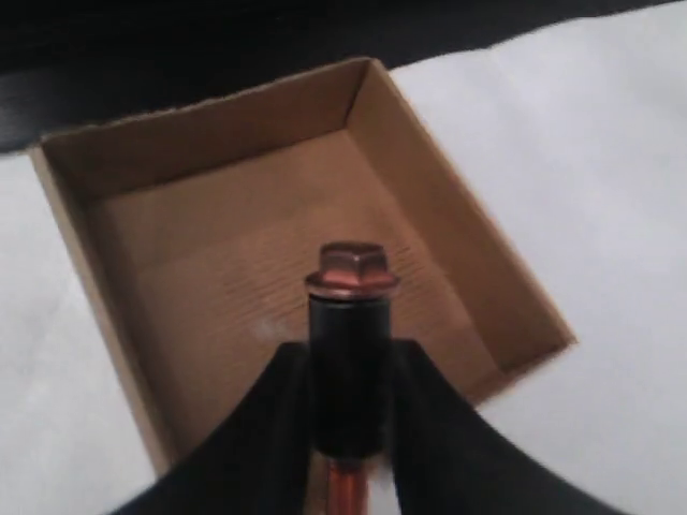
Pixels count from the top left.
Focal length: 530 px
Question: Along the viewing direction, how far away is the bolt located at (352, 267)? Measure in inches. Roughly is fine. Leave out the unit.
Answer: 4

Question: Give me the depth of point (575, 294). Measure in inches. Roughly is fine. Leave out the unit.
Answer: 10

Question: In terms of distance to the camera, which is greater: the cardboard box located at (429, 181) or point (67, 472)?
Answer: cardboard box located at (429, 181)

Question: What's the distance between point (547, 30) and the bolt located at (352, 267)? Measure in inches. Roughly is fine. Leave out the unit.
Answer: 13

Question: What is the true 3D distance from the cardboard box located at (429, 181) to point (573, 113)? Measure in inches. Roughly is fine. Leave out the unit.
Answer: 6

Question: Checking: how far is point (297, 456) from my camera right now? Measure in inches. Roughly is fine. Leave out the unit.
Answer: 4

Question: So how far away from us is point (71, 58) in this picture? Measure in inches. Roughly is fine. Leave out the unit.
Answer: 10

Question: From the camera's point of view, is point (588, 208) or point (547, 30) farther away?
Answer: point (547, 30)

